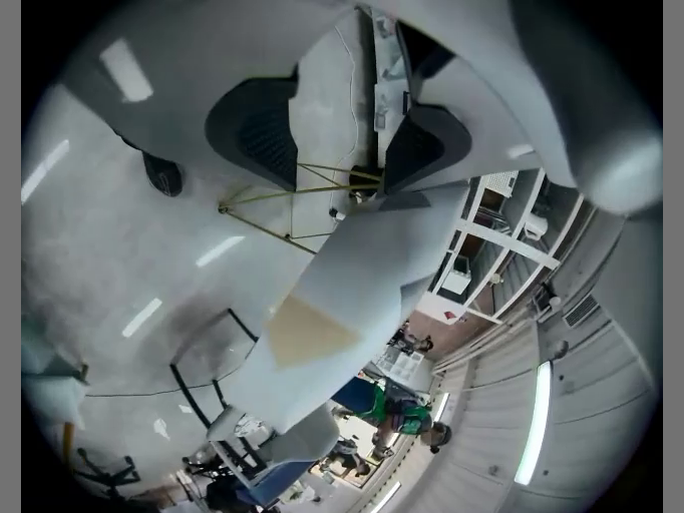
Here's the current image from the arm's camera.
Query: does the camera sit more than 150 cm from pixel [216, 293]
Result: No
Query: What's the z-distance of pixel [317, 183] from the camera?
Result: 89.6 cm
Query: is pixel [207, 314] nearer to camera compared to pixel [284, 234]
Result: Yes
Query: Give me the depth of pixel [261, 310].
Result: 86.1 cm
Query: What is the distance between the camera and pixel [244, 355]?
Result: 82.3 cm
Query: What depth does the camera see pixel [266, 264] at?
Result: 79.5 cm
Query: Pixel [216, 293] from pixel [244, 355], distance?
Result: 54.0 cm
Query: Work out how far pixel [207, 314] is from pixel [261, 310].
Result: 33.1 cm
